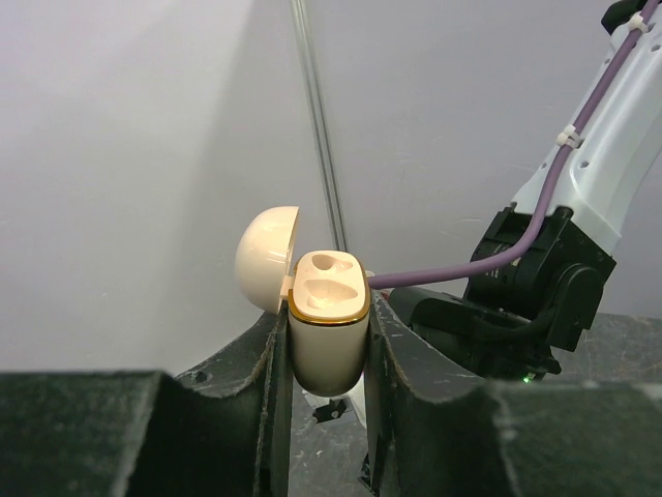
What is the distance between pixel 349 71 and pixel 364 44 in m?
0.070

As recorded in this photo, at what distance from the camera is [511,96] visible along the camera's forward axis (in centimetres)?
73.5

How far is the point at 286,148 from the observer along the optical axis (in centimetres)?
96.2

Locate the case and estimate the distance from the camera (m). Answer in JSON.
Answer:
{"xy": [329, 342], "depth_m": 0.111}

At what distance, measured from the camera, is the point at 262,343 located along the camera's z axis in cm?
9.7

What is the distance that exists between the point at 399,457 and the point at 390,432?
0.010 meters

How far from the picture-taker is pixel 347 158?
3.324ft

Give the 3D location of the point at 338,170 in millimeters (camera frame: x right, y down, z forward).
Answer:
(5, -205, 1042)

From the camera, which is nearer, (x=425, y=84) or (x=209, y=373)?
(x=209, y=373)

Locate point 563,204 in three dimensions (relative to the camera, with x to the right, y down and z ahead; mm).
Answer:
(152, -31, 270)

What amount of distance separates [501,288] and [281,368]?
0.223 m

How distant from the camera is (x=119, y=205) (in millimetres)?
679

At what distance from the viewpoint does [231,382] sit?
72mm

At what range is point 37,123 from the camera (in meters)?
0.587

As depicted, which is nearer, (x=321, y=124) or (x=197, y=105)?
(x=197, y=105)

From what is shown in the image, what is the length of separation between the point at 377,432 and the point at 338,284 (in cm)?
4.3

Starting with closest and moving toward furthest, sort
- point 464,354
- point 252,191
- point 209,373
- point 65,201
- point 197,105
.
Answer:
point 209,373
point 464,354
point 65,201
point 197,105
point 252,191

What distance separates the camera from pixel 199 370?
0.266 ft
